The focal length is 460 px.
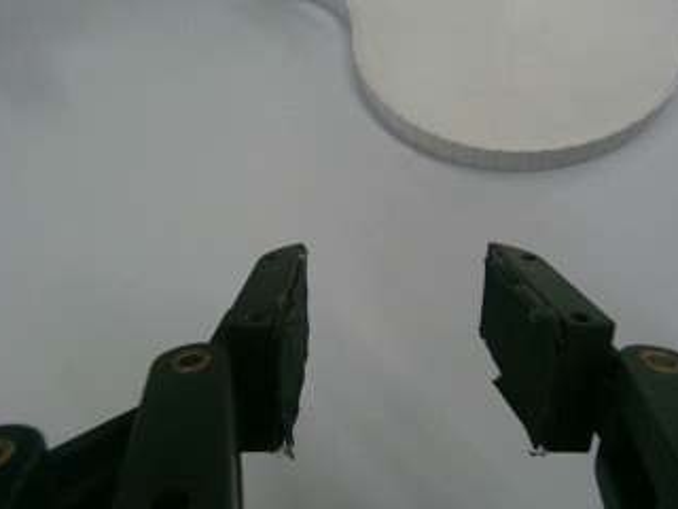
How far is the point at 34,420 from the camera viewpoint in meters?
0.211

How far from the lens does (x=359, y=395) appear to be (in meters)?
0.189

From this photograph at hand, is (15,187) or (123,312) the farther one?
(15,187)

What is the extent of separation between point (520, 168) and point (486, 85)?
0.045 metres

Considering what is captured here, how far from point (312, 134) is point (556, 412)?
7.84 inches

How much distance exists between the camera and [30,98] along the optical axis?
0.293 meters

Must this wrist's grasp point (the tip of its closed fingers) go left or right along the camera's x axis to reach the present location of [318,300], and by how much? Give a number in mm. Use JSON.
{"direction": "left", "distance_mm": 22}

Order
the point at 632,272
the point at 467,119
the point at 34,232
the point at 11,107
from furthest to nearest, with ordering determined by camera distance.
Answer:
the point at 11,107
the point at 34,232
the point at 467,119
the point at 632,272

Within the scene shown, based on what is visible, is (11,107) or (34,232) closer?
(34,232)

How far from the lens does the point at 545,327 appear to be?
7.2 cm

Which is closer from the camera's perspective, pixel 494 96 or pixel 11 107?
pixel 494 96

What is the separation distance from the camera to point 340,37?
267 millimetres

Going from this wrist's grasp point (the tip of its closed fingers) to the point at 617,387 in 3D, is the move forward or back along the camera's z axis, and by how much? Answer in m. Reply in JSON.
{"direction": "back", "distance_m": 0.047}

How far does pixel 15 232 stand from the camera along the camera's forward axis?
254mm

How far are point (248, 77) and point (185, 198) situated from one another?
0.269 feet

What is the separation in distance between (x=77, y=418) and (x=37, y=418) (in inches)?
0.79

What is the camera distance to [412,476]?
17.5 cm

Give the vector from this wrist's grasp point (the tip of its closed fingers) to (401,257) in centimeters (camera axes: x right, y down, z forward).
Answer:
(1.5, -0.5, 9.6)

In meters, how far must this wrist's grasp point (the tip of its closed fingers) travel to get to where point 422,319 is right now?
0.090

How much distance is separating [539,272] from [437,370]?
0.363 ft

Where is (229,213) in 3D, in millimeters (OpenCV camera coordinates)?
(-55, -21, 234)

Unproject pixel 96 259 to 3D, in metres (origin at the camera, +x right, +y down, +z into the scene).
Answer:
(-0.123, 0.003, 0.238)

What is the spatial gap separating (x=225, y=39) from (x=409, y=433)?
0.808 ft

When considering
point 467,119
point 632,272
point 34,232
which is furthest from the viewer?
point 34,232

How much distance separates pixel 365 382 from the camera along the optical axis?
7.50 inches

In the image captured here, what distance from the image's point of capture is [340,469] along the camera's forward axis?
18.0cm

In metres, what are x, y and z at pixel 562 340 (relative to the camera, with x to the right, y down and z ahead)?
(0.034, 0.013, 0.069)
